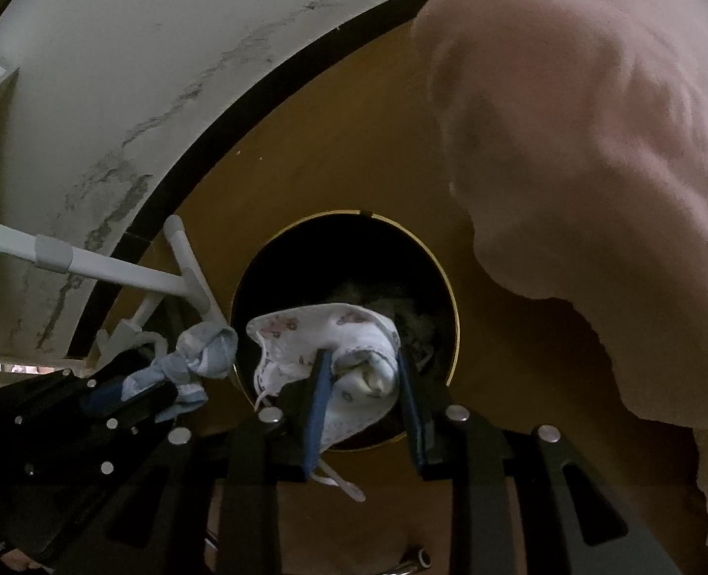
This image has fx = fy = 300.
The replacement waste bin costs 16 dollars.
Find the depth of the spot at 430,194.
52.1 cm
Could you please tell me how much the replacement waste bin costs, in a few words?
16 dollars
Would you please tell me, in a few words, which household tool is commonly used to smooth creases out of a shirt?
A clothes iron
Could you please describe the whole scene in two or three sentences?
A dark gripper holds a white patterned cloth over a black container with a gold-coloured rim, which stands on a brown surface. Soft pink fabric hangs on the right, while white tubular framework and a knotted pale blue cloth are on the left. A pale, grey-veined surface with a dark border curves across the upper left.
Give the range difference of the spot at 236,399 relative to the spot at 324,331.
43.7 cm
Which of the white tube rack at 117,268 and the pink bed cover at 609,159 is the camera farther from?
the white tube rack
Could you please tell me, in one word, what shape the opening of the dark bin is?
Round
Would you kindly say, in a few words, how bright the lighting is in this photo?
Rather dim
How much farther from the camera is the spot at 192,368 than the spot at 313,370?
4.2 cm
